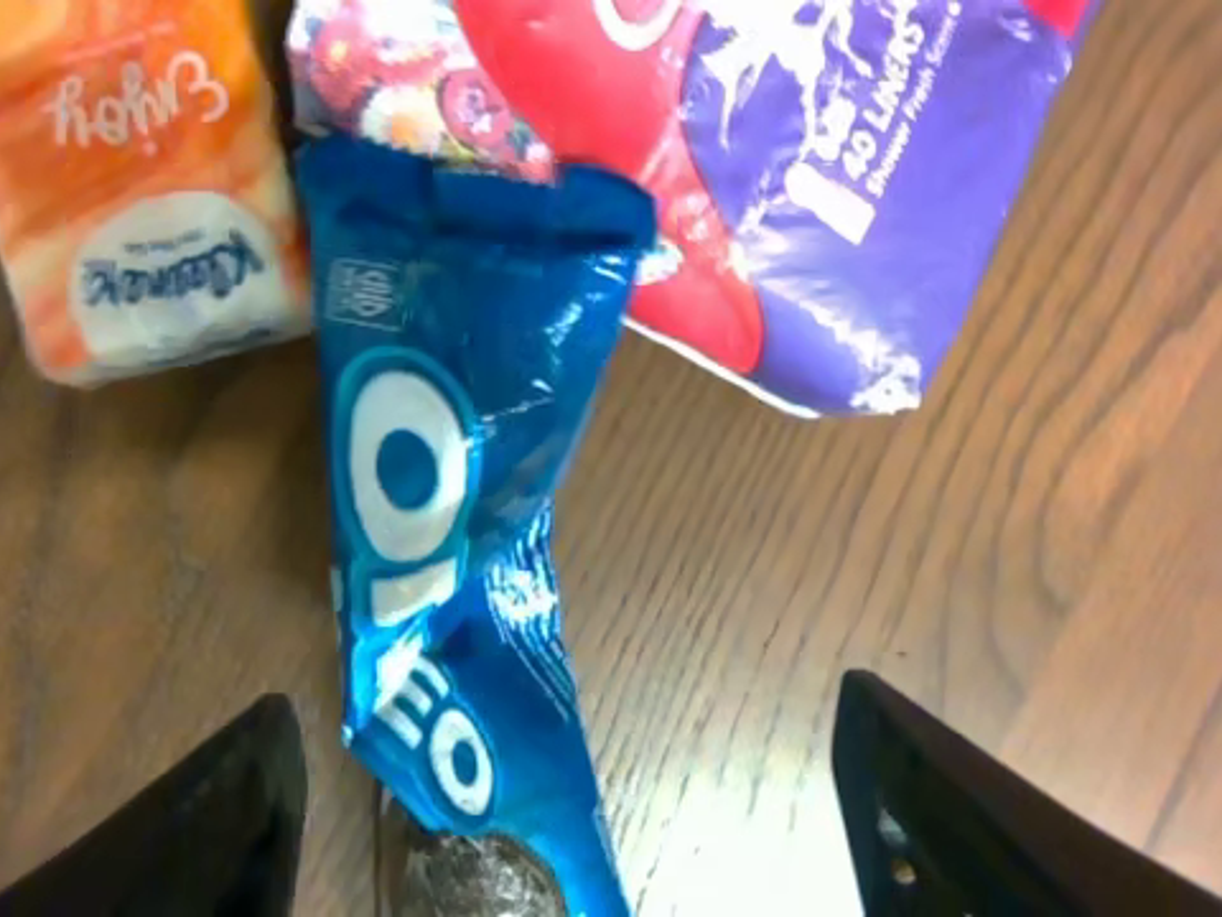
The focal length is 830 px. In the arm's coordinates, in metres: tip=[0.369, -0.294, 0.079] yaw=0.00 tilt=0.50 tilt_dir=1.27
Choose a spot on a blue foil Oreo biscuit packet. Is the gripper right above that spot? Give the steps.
Blue foil Oreo biscuit packet: pixel (441, 561)
Spot straight below the gripper: (497, 661)
Error right in the picture: about -0.011 m
Error up in the picture: about 0.019 m
Picture right, in the arm's axes = (cos(yaw), sin(yaw)) = (cos(0.00), sin(0.00)) = (1.000, 0.000)
Picture up, in the arm's axes = (-sin(yaw), cos(yaw)) = (0.000, 1.000)
Move = error right * picture right + error up * picture up = -0.011 * (1.000, 0.000) + 0.019 * (0.000, 1.000) = (-0.011, 0.019) m
Target = tip + move = (0.369, -0.294) + (-0.011, 0.019) = (0.358, -0.275) m
Length of the move = sqrt((-0.011)^2 + 0.019^2) = 0.022 m
Lined up (within 0.02 m)? 0.022 >= 0.02, so no
